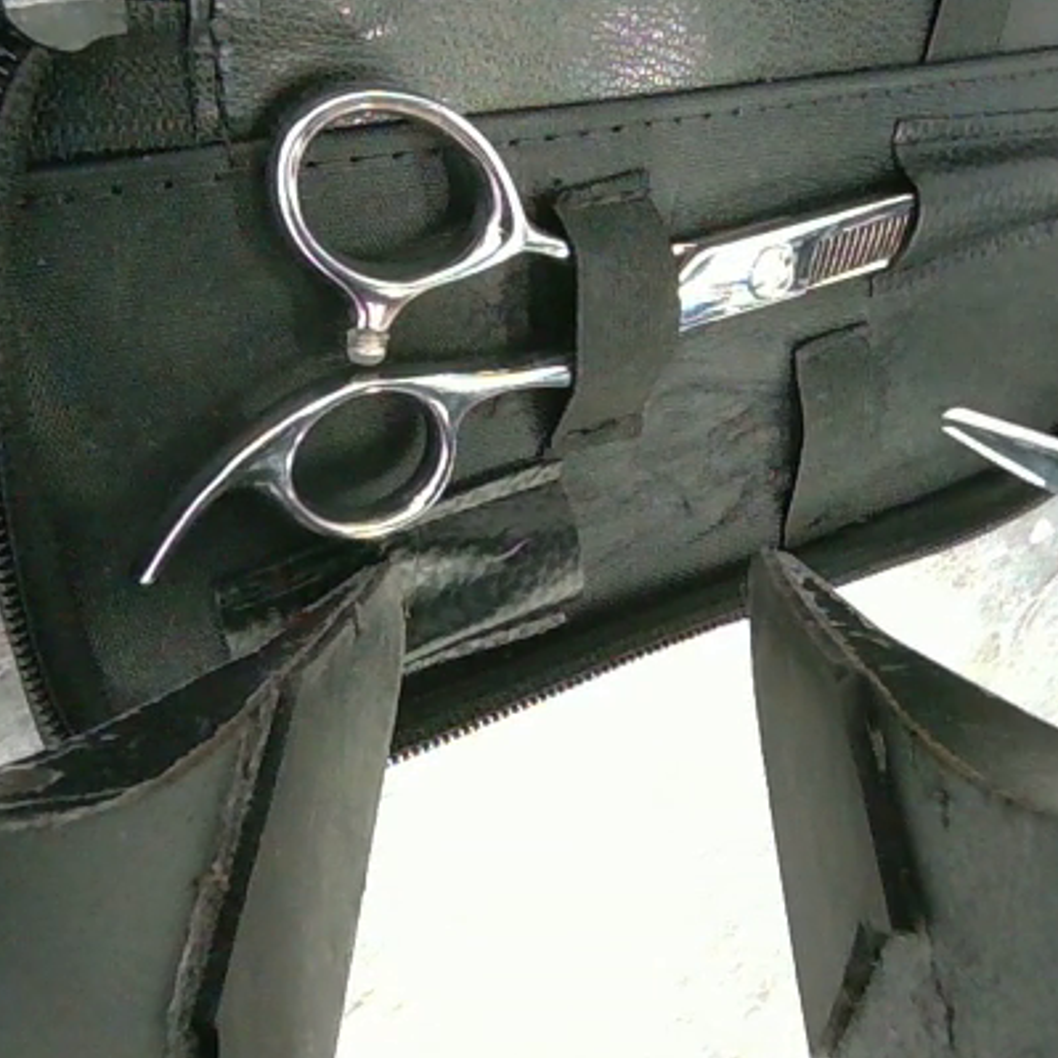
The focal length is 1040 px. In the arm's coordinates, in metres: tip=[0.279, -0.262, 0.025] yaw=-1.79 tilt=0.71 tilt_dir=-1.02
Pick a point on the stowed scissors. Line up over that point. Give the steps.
Stowed scissors: at (764, 263)
Going straight down, the gripper lands at: (537, 554)
Error right in the picture ~ 0.042 m
Error up in the picture ~ 0.039 m
Picture right, in the arm's axes = (cos(yaw), sin(yaw)) = (cos(-1.79), sin(-1.79)) = (-0.217, -0.976)
Picture up, in the arm's axes = (-sin(yaw), cos(yaw)) = (0.976, -0.217)
Move = error right * picture right + error up * picture up = 0.042 * (-0.217, -0.976) + 0.039 * (0.976, -0.217) = (0.029, -0.049) m
New position = tip + move = (0.279, -0.262) + (0.029, -0.049) = (0.308, -0.311) m
Length of the move = sqrt(0.029**2 + (-0.049)**2) = 0.057 m
Lined up before the move (within 0.02 m)? 0.057 >= 0.02, so no
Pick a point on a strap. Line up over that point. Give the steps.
Strap: at (624, 255)
Going straight down, the gripper lands at: (537, 554)
Error right in the picture ~ 0.016 m
Error up in the picture ~ 0.044 m
Picture right, in the arm's axes = (cos(yaw), sin(yaw)) = (cos(-1.79), sin(-1.79)) = (-0.217, -0.976)
Picture up, in the arm's axes = (-sin(yaw), cos(yaw)) = (0.976, -0.217)
Move = error right * picture right + error up * picture up = 0.016 * (-0.217, -0.976) + 0.044 * (0.976, -0.217) = (0.039, -0.025) m
New position = tip + move = (0.279, -0.262) + (0.039, -0.025) = (0.318, -0.287) m
Length of the move = sqrt(0.039**2 + (-0.025)**2) = 0.046 m
Lined up before the move (within 0.02 m)? 0.046 >= 0.02, so no
